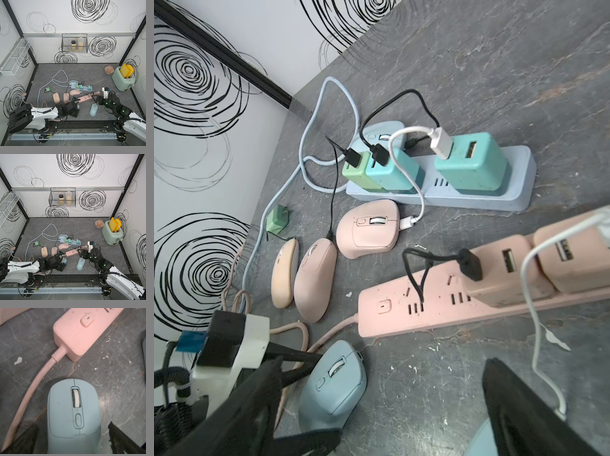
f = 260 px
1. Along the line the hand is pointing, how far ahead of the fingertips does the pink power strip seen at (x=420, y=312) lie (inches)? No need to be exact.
4 inches
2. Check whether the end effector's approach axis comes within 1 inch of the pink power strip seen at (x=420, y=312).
No
